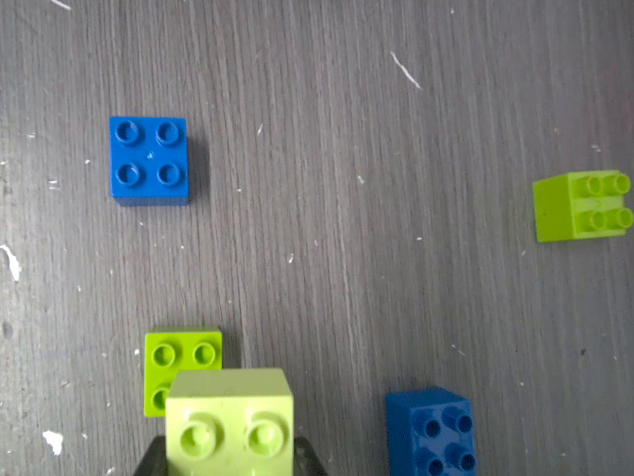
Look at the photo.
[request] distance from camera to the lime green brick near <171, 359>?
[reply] The lime green brick near <171, 359> sits about 124 millimetres away.
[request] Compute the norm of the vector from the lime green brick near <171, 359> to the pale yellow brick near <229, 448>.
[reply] That's roughly 61 millimetres.
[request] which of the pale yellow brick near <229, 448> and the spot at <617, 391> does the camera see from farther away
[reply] It would be the spot at <617, 391>.
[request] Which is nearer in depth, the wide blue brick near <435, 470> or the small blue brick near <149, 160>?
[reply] The small blue brick is closest.
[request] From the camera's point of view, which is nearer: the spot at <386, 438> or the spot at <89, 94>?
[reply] The spot at <89, 94>, it seems.
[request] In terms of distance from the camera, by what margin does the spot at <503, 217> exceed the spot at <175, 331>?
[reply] Approximately 78 millimetres.
